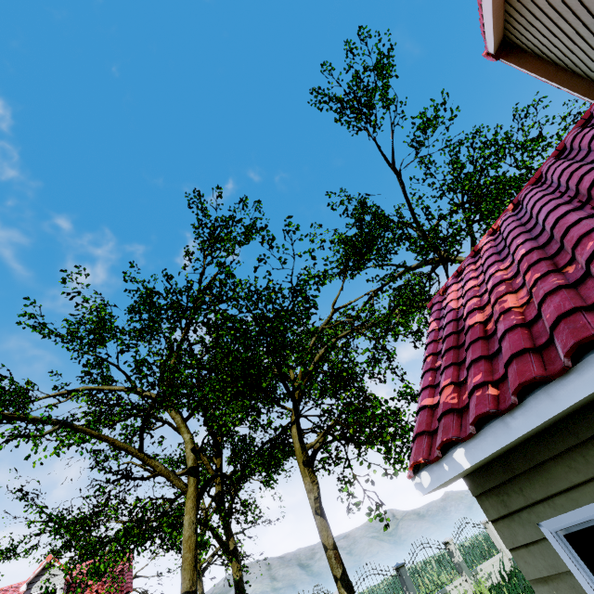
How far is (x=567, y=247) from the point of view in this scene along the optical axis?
3.25m

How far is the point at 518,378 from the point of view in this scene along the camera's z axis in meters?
2.67

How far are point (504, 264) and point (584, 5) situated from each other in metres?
3.57

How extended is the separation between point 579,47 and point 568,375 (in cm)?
640

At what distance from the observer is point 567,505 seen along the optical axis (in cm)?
274

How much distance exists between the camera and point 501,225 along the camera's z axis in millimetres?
5734

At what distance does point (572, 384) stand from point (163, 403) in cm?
1313

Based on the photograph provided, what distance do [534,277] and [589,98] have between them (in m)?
6.40

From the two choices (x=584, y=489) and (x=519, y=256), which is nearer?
(x=584, y=489)

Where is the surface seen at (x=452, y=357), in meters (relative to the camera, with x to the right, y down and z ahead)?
(2.26, 0.89, 4.32)

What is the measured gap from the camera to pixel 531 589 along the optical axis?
10.5 meters

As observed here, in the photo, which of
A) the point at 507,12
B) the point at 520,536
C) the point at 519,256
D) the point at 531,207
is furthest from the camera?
the point at 507,12

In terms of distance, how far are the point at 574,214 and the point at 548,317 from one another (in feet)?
5.24

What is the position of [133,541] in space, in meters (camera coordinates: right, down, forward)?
(-7.23, 10.79, 13.11)

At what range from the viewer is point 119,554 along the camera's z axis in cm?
1265

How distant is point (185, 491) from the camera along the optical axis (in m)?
11.5

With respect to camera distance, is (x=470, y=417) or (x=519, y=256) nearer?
(x=470, y=417)

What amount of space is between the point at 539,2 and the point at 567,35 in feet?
3.71

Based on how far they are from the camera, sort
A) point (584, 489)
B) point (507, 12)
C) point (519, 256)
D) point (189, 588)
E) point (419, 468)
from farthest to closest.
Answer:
point (189, 588)
point (507, 12)
point (519, 256)
point (419, 468)
point (584, 489)

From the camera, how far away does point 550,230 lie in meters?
3.79

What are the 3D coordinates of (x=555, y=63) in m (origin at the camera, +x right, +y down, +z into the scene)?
(5.54, -5.01, 6.37)

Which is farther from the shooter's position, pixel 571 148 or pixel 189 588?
pixel 189 588

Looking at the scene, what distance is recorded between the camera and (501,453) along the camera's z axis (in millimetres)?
3170
